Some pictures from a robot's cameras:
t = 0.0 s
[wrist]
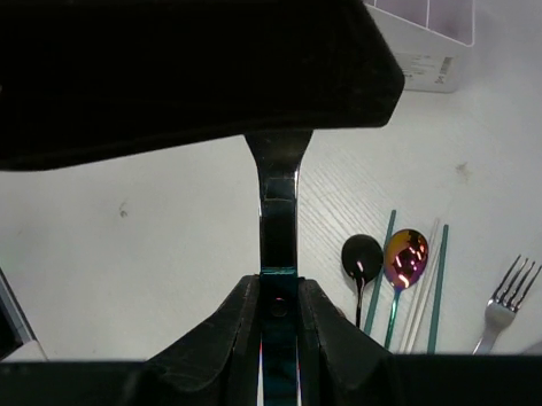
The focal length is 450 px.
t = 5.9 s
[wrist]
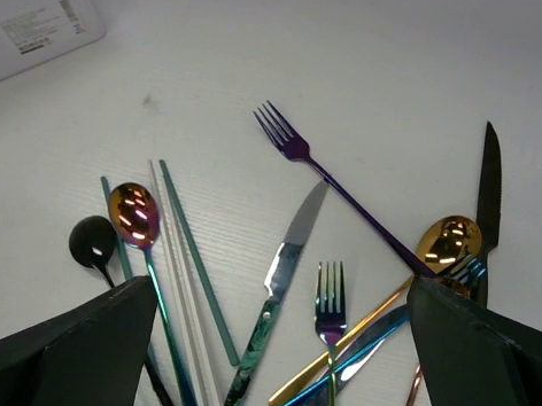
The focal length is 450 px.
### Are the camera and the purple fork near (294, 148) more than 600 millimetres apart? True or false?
false

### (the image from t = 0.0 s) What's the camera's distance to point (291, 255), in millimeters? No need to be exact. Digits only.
133

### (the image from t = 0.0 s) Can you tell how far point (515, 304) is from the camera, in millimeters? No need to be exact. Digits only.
391

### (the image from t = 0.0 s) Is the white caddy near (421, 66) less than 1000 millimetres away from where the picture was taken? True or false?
true

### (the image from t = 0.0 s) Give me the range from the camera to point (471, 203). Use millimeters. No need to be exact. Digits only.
437

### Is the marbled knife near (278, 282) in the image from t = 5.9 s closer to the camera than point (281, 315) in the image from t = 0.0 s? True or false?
false

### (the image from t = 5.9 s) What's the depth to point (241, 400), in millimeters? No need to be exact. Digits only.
319

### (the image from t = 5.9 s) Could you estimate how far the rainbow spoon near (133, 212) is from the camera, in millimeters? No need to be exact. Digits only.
361

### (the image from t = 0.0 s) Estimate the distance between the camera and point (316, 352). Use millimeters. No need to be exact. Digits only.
83

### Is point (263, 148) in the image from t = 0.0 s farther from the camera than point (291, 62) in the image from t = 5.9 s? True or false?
false

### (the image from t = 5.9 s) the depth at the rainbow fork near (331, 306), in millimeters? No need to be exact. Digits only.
342

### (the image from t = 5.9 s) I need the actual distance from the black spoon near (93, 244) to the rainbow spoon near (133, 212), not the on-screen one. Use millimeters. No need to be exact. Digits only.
41

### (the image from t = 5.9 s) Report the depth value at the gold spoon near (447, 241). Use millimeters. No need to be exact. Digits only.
340

